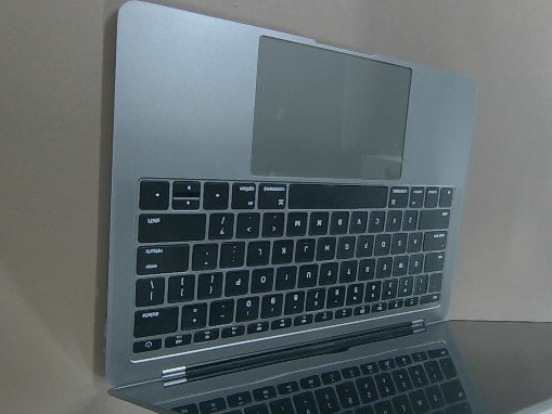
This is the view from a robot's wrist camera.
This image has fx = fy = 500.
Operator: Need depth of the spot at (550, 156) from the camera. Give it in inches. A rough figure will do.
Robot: 21 inches
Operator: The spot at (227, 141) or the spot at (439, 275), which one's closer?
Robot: The spot at (227, 141)
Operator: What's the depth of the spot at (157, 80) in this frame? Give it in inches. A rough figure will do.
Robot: 11 inches
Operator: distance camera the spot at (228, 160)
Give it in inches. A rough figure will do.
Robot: 12 inches
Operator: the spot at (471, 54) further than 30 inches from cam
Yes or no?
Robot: No
